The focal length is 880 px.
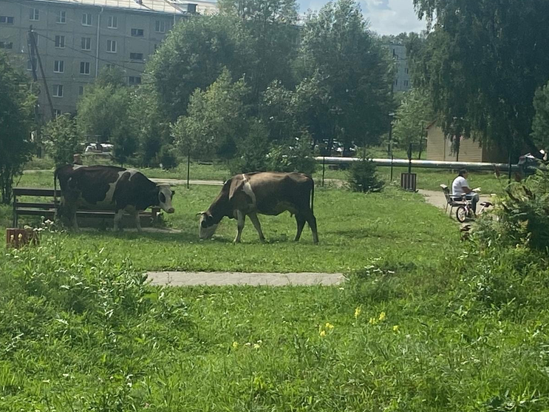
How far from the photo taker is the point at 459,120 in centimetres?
4929

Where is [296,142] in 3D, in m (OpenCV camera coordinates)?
(1.04, -2.98, 41.35)

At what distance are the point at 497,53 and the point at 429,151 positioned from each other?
22.0 m

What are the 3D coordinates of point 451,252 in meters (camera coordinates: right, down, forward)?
(2.38, 0.63, 11.88)

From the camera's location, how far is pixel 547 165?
1238 cm

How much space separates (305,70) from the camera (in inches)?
2790

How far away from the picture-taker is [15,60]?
2864cm

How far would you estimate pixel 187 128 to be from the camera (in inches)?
2073

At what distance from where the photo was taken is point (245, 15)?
72.4 metres

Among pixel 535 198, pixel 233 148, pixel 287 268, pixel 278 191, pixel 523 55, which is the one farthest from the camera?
pixel 233 148

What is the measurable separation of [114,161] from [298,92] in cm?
1563

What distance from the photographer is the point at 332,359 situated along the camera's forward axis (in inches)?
267

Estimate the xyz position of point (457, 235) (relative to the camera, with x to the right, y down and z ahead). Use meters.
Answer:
(4.37, 0.71, 21.08)

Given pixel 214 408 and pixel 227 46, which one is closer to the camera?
pixel 214 408

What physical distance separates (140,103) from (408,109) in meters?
22.4

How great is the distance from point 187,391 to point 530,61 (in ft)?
147

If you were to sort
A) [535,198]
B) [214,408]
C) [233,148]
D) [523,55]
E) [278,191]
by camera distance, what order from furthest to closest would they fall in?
[233,148]
[523,55]
[278,191]
[535,198]
[214,408]

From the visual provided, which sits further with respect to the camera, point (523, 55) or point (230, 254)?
point (523, 55)

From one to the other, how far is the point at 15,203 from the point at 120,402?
646 inches

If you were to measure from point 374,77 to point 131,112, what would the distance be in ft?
65.4

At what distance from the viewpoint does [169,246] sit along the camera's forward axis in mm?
17993

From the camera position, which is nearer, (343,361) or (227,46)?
(343,361)

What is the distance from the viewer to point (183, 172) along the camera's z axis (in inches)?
2110
